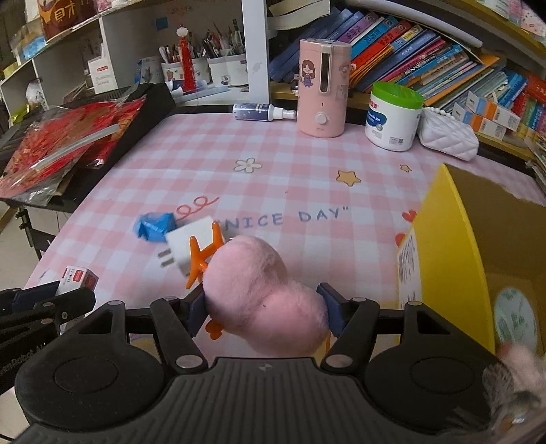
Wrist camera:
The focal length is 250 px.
Between the pink fluffy clip at <262, 293> and the yellow box at <444, 239>, the more distant from the lens is the yellow box.
The spot at pixel <362, 126> has a depth from the camera of 17.5 inches.
Between the spot at pixel <77, 115> and the spot at pixel <336, 12>, the one more in the foreground is the spot at pixel <336, 12>.
Measured in 3D, the distance from the yellow box at <444, 239> to the pink fluffy clip at <262, 293> is 5.0 inches.
